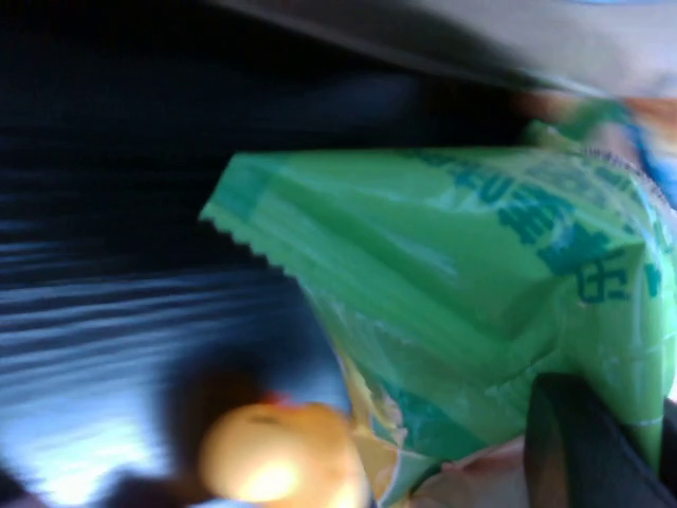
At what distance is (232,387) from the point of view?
0.223 m

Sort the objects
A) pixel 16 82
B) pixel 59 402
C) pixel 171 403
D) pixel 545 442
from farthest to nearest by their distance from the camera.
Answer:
pixel 171 403 > pixel 59 402 > pixel 16 82 > pixel 545 442

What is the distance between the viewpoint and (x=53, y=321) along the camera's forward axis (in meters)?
0.165

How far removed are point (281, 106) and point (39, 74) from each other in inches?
3.32

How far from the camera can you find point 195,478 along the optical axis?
0.215m

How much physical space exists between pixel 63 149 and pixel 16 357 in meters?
0.053

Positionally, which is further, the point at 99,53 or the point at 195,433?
the point at 195,433

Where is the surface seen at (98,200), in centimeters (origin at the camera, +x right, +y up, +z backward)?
(-6.2, 1.6, -16.9)

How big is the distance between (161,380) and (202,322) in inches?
0.87

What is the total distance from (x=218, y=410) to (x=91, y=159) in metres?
0.097

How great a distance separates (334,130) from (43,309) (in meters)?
0.125

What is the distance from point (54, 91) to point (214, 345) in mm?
95

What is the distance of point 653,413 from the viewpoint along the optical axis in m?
0.095

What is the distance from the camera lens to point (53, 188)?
15.8cm

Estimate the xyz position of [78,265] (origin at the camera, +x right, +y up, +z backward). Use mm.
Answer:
(-67, -1, -168)

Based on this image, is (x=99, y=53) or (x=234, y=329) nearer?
(x=99, y=53)

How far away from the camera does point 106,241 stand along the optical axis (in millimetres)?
173

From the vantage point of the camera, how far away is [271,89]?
0.209 m

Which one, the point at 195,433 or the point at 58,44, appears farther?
the point at 195,433

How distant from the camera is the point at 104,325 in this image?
17.7 centimetres

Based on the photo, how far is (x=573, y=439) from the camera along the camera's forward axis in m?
0.088

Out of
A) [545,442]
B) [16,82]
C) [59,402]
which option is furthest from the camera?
[59,402]

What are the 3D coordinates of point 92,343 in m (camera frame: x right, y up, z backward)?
(-0.066, -0.022, -0.175)
